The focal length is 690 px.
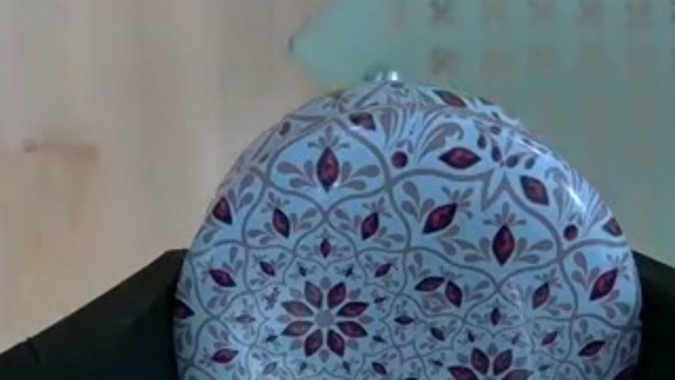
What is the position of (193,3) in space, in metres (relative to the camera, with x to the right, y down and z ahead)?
(-0.062, -0.080, 0.294)

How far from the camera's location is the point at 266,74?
29.6cm

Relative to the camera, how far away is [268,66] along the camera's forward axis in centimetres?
29.5

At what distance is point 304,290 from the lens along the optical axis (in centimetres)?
9.0

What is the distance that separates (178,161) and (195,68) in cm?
4.0

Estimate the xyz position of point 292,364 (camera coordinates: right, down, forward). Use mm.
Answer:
(-6, 23, 92)

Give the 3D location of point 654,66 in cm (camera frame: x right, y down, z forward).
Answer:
(7.4, -2.9, 15.8)

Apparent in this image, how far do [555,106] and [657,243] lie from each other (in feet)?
0.131

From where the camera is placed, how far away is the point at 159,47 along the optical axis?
0.296m

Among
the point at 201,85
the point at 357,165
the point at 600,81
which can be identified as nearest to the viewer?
the point at 357,165

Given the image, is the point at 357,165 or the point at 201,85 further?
the point at 201,85

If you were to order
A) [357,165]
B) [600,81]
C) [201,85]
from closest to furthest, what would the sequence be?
[357,165] → [600,81] → [201,85]

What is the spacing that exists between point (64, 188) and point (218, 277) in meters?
0.233

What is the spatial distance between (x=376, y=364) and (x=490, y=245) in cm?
2.2

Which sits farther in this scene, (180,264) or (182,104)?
(182,104)

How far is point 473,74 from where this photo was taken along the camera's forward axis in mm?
159

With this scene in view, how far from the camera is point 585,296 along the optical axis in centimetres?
8.9

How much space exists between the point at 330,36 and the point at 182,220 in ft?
0.527

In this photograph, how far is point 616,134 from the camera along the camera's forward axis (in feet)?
0.521

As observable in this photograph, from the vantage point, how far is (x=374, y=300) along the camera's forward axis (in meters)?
0.090

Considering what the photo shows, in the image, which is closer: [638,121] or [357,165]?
[357,165]

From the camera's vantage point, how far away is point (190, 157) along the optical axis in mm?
298

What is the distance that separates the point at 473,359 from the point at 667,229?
0.300 ft
